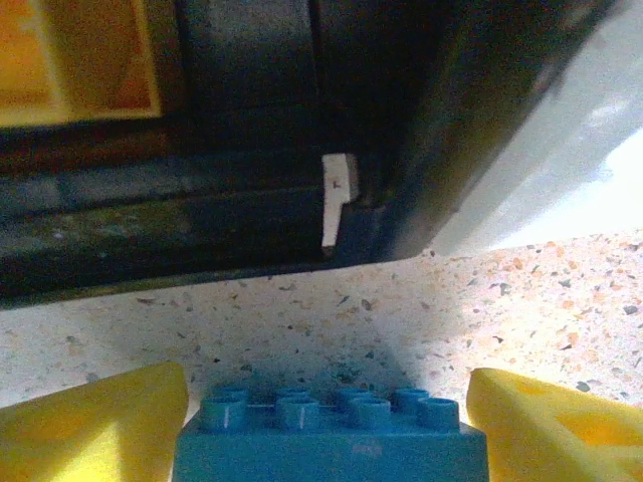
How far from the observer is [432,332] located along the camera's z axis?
0.10 meters

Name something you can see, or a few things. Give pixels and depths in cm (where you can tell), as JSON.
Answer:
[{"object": "black container", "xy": [252, 111]}, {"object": "white container", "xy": [563, 141]}, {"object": "blue lego", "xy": [332, 442], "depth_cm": 7.6}]

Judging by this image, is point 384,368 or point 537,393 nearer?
point 537,393

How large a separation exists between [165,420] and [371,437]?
44 millimetres

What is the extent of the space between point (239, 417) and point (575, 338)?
0.09 meters

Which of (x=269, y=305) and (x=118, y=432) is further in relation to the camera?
(x=269, y=305)

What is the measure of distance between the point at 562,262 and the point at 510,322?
20mm

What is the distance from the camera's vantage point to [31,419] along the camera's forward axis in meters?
0.07

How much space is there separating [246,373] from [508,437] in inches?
2.44

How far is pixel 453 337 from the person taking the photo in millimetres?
105

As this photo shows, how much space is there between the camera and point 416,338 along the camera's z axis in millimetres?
104

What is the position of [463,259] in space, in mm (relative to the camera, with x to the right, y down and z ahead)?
(35, 5, 97)

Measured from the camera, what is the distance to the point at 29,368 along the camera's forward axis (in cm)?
9.5

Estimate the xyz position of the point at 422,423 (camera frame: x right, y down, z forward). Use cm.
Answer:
(2.2, 3.9, 8.3)

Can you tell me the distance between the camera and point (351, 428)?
8.1 centimetres

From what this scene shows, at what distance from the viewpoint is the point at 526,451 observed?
67 millimetres

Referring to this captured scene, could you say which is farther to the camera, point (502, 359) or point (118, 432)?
point (502, 359)

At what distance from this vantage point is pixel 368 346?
103 millimetres
